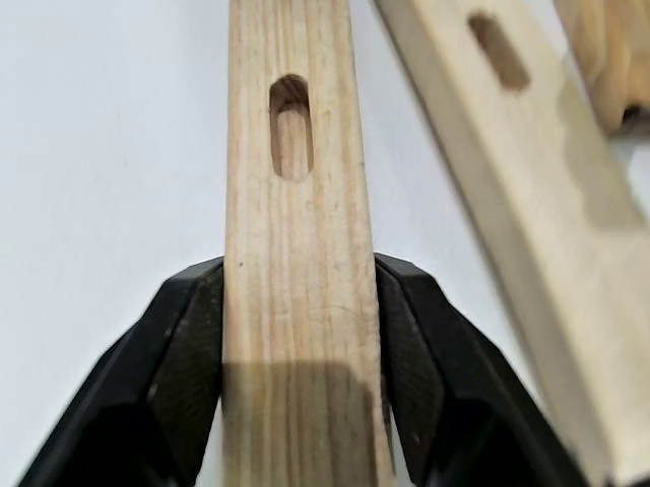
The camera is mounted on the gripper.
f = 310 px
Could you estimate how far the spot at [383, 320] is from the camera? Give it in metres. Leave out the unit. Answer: 0.076
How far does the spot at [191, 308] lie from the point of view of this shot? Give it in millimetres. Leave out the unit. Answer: 64
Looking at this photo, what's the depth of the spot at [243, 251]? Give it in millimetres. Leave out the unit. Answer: 81
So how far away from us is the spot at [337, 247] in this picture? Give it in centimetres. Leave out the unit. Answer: 7.9
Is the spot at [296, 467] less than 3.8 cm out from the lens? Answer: Nope
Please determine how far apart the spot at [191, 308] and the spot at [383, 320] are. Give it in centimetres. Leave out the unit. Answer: 4.4
